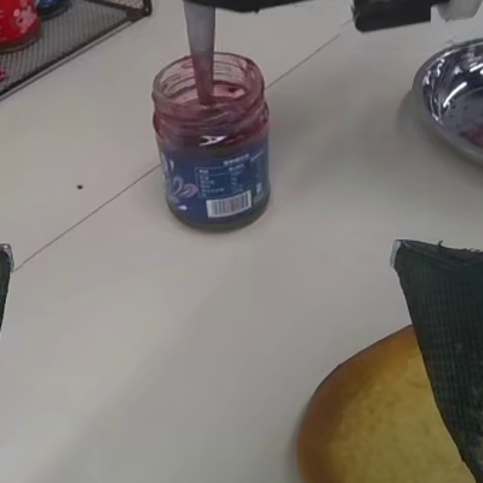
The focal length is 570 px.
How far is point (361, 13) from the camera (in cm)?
23.8
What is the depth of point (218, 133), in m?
0.265
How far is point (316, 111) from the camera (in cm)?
37.7
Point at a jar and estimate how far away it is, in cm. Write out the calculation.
Position in the image: (213, 139)
Opposite edges: (158, 142), (267, 140)
Span in the image = √((267 - 158)² + (142 - 140)²) = 109 px
Real span ≈ 5.4 cm
Depth = focal length × real span / span in the image = 570 × 5.4 / 109 = 28.2 cm
